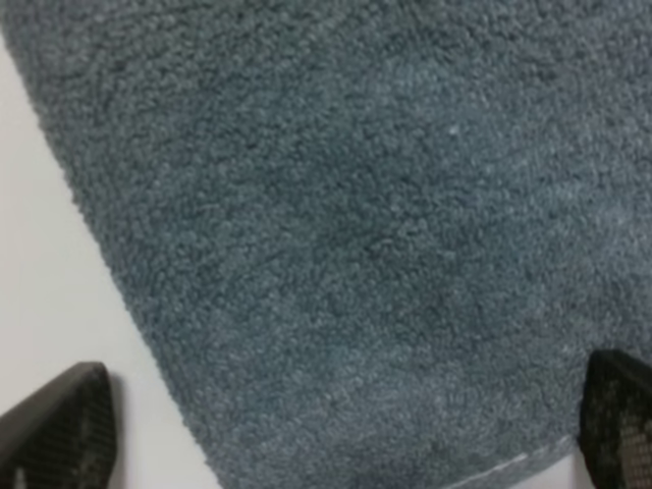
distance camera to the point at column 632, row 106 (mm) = 107
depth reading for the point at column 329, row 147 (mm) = 110
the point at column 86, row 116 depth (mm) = 109
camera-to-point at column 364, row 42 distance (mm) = 107
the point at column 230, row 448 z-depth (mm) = 118
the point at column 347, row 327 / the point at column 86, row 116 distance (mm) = 59
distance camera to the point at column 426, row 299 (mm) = 112
